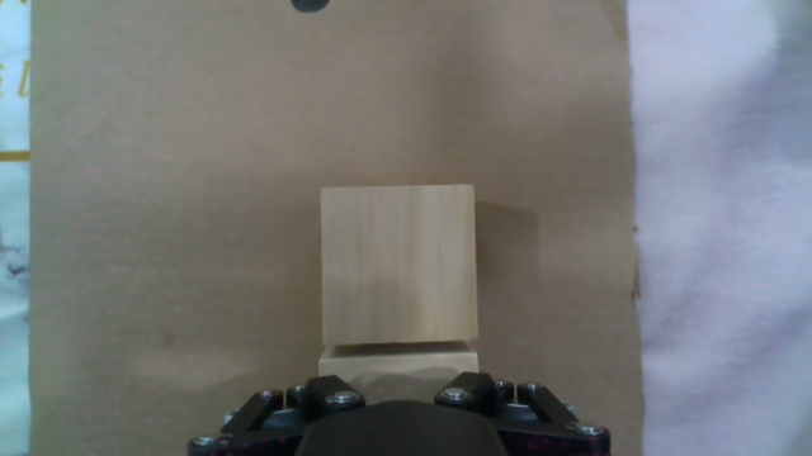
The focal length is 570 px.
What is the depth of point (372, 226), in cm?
21.8
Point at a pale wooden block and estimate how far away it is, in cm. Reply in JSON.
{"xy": [399, 242], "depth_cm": 21.9}
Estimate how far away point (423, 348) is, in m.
0.223
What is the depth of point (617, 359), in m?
0.286
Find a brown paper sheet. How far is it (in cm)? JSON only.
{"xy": [221, 107], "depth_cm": 27.4}
